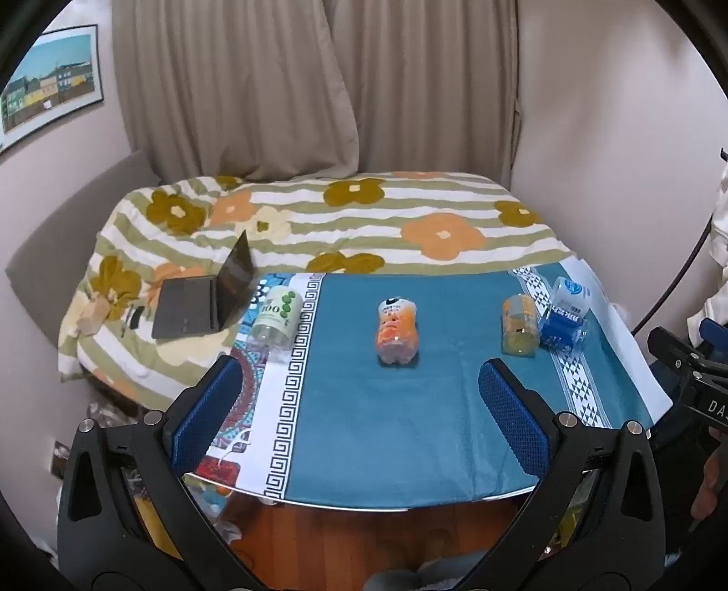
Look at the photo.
For the yellow cup @ (520, 324) to be centred across the width of the image, it must move to the left.
If the green-dotted cup @ (274, 321) were picked up and set down at the orange-printed cup @ (396, 332), it would have traveled across the image to the right.
In the frame, the blue cup @ (563, 328) relative to the orange-printed cup @ (396, 332) is on the right.
